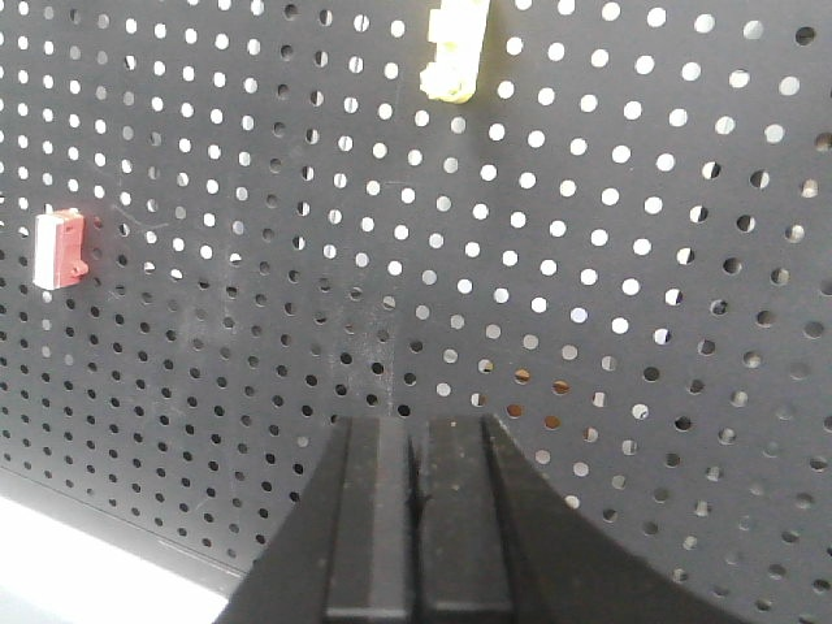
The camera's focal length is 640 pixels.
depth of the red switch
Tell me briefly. Around 323 millimeters.
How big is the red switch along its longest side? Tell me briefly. Probably 39 millimeters.
